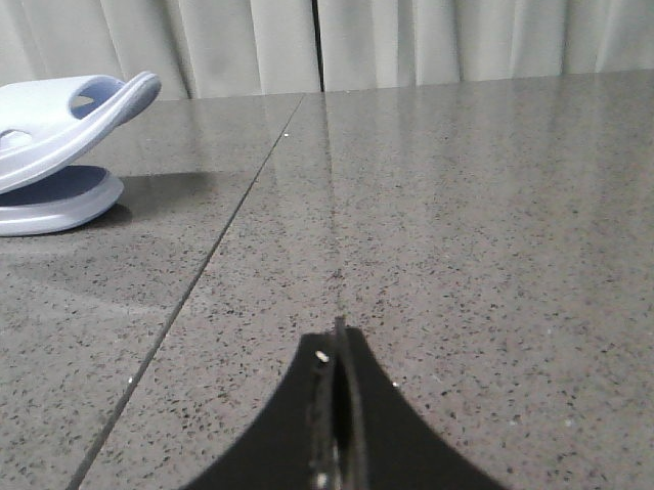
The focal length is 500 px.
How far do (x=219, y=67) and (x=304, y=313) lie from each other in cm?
56.9

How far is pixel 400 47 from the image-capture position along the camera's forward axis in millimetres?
686

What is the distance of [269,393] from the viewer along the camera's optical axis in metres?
0.217

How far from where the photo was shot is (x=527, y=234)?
0.314 meters

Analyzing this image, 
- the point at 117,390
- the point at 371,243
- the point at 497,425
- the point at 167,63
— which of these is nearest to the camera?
the point at 497,425

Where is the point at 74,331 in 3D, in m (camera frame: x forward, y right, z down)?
(0.266, -0.132, 0.045)

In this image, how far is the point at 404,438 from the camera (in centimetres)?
7.3

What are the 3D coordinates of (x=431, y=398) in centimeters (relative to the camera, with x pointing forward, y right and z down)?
(20.6, 4.2, 6.2)

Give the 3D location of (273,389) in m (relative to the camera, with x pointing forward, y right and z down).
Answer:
(0.218, -0.023, 0.062)

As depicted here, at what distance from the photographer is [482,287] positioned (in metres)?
0.269

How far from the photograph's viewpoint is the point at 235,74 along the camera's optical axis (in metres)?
0.733

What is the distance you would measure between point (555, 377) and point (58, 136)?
0.325 meters

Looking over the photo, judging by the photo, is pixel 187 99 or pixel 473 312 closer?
pixel 473 312

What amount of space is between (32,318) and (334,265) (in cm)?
17.1

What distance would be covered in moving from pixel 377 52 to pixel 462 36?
0.376 ft

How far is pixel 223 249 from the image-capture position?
332 mm

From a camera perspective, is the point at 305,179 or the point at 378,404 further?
the point at 305,179

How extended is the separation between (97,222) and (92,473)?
0.779 feet

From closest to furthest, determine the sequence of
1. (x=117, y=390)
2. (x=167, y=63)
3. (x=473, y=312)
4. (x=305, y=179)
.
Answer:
(x=117, y=390) → (x=473, y=312) → (x=305, y=179) → (x=167, y=63)

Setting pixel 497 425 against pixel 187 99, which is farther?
pixel 187 99

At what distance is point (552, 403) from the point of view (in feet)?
0.654

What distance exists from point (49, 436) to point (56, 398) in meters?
0.022

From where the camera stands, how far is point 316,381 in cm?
9.0
